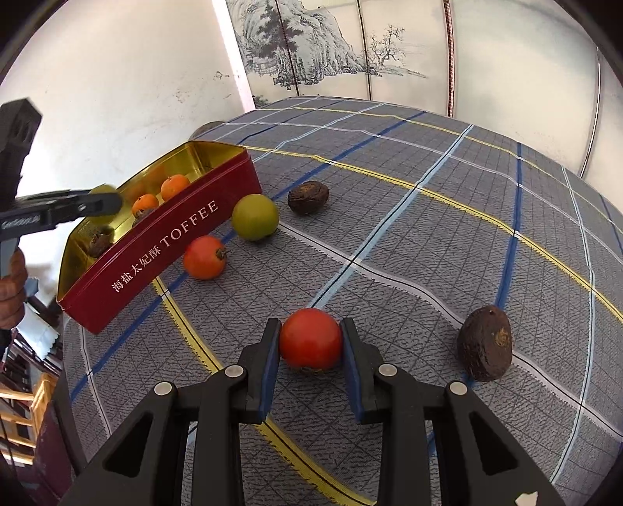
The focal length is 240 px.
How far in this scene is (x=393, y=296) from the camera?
0.137 meters

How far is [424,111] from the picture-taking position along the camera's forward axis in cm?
38.0

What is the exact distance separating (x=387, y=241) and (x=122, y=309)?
233mm

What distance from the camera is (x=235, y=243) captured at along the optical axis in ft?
0.631

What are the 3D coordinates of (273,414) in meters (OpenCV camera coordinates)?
(-0.018, 0.075, 0.103)

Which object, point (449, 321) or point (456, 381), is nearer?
point (456, 381)

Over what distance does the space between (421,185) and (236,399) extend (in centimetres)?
22.7

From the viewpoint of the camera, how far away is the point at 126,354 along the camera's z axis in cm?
13.6

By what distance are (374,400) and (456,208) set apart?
7.19 inches

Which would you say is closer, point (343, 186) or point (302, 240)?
point (302, 240)

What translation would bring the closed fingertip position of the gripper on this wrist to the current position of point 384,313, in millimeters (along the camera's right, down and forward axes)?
(42, -9, 2)

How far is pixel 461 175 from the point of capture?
0.211m

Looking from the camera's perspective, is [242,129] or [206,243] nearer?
[206,243]

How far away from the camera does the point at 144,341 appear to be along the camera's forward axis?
0.142 meters

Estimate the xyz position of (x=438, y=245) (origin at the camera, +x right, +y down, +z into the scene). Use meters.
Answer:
(0.093, -0.014, 0.156)

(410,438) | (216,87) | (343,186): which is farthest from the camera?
(216,87)

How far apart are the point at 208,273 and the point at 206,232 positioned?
0.065 m

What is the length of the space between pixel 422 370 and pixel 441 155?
258mm

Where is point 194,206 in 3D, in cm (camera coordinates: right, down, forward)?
(-9.9, -5.0, 18.4)

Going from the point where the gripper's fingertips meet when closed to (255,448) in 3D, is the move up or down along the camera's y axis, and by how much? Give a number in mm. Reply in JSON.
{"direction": "down", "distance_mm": 54}

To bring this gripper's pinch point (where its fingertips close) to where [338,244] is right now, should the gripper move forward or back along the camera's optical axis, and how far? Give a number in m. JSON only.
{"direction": "forward", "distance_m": 0.042}

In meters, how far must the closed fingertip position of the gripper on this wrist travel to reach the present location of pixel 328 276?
0.041

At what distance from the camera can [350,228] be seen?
0.181 meters

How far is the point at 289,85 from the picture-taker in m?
1.154

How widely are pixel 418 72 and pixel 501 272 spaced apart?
85.9 cm

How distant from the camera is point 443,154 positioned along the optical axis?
0.246m

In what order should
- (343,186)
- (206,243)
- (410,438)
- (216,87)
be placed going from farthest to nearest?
(216,87) → (343,186) → (206,243) → (410,438)
